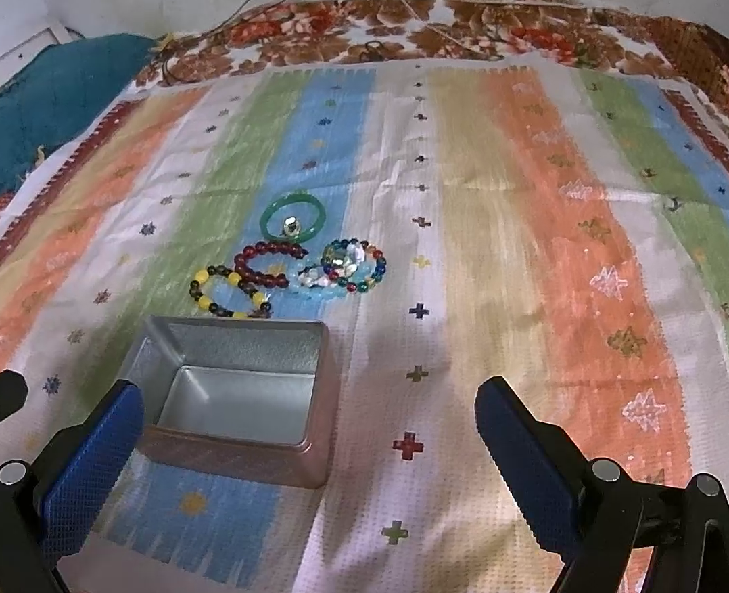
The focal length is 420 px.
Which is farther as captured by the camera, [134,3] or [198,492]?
[134,3]

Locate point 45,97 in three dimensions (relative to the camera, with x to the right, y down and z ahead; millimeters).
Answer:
(-697, -437, 640)

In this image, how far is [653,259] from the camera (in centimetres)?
35.8

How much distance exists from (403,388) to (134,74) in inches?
40.36

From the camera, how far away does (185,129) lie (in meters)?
0.62

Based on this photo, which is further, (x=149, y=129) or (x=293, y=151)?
(x=149, y=129)

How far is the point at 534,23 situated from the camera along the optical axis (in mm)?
727

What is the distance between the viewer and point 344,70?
2.306 feet

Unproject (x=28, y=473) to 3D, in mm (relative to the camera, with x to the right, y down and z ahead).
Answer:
(-66, 38, 58)

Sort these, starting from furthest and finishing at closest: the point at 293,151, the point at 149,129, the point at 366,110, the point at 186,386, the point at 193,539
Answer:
the point at 149,129 > the point at 366,110 > the point at 293,151 > the point at 186,386 > the point at 193,539

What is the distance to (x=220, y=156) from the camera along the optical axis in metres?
0.55

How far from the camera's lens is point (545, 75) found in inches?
24.92

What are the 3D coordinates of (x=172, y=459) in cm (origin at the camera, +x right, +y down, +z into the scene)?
(-13.1, 11.7, 25.4)

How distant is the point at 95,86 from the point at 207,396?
0.87 m

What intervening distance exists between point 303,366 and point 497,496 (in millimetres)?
169

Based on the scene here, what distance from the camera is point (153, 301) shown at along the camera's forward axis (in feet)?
1.24

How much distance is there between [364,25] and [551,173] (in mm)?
642

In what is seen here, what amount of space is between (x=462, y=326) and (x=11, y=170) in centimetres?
84.5

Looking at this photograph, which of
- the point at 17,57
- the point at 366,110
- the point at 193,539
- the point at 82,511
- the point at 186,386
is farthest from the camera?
the point at 17,57

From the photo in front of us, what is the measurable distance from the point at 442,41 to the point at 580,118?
1.192ft

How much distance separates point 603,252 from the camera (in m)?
0.37

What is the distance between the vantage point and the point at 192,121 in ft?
2.09

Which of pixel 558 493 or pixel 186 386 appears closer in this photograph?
pixel 558 493
